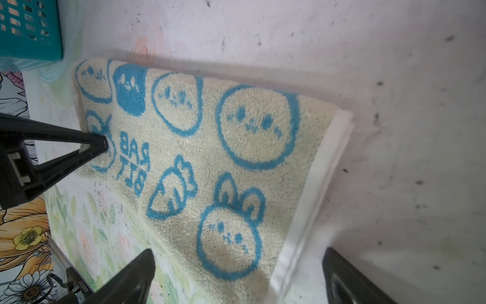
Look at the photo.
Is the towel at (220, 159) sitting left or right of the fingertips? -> left
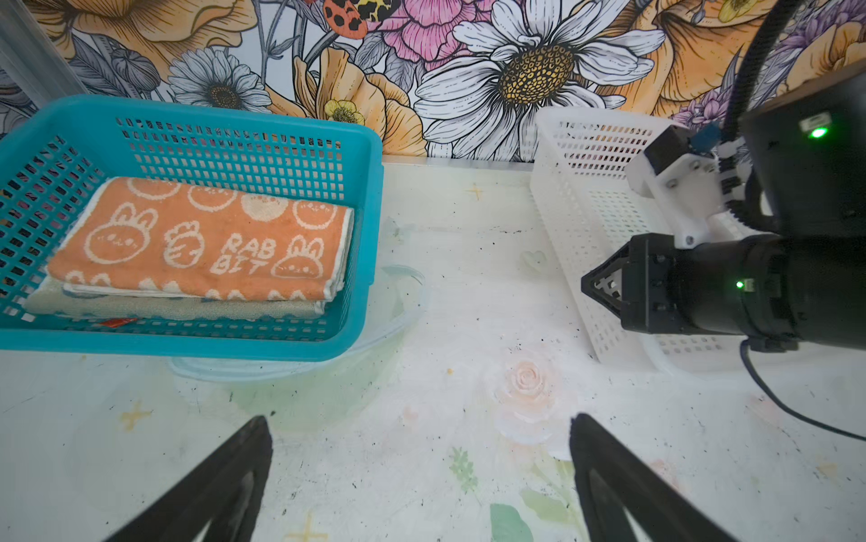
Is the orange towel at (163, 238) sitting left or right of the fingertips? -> left
